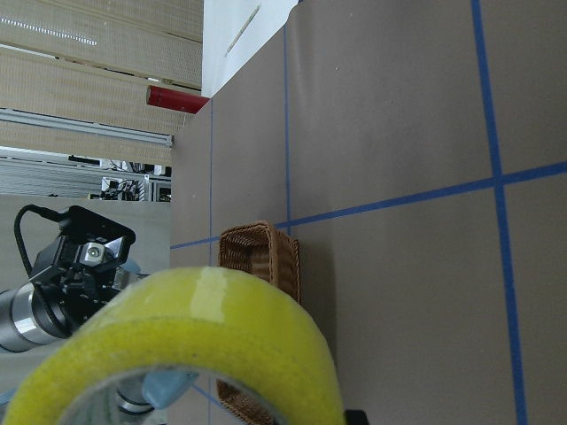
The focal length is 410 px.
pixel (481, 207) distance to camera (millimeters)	422
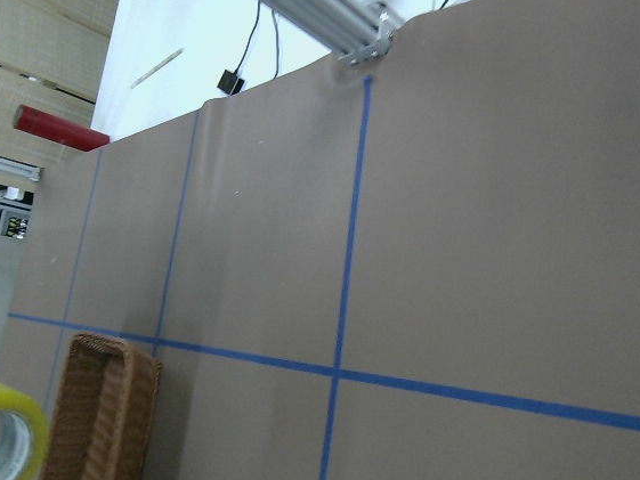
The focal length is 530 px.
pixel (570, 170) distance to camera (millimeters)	419
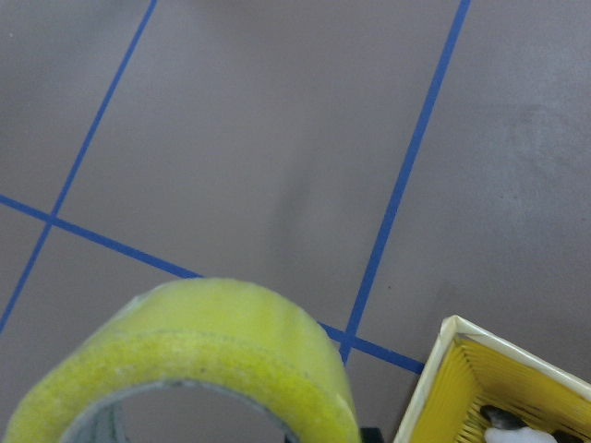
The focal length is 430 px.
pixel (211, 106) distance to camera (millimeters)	556
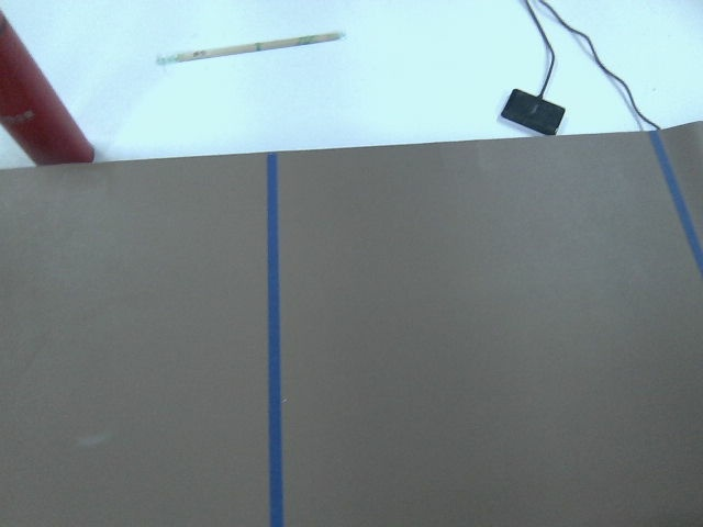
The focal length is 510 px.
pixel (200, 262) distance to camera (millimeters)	455
